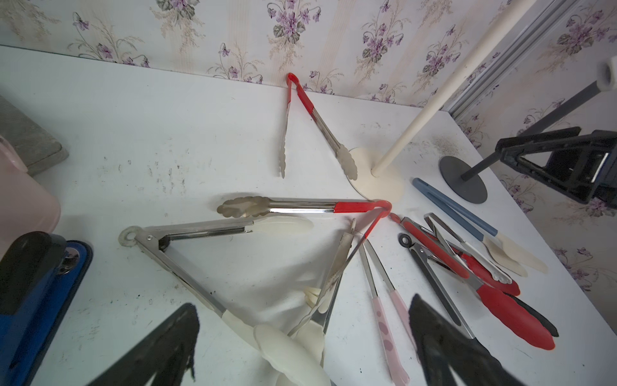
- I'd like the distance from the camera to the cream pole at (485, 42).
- 25.6 centimeters
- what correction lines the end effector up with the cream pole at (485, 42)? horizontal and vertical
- right by 21.4 centimeters; up by 11.9 centimeters
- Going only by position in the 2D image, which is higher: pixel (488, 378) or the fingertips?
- the fingertips
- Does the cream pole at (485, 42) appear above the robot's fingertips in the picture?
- yes
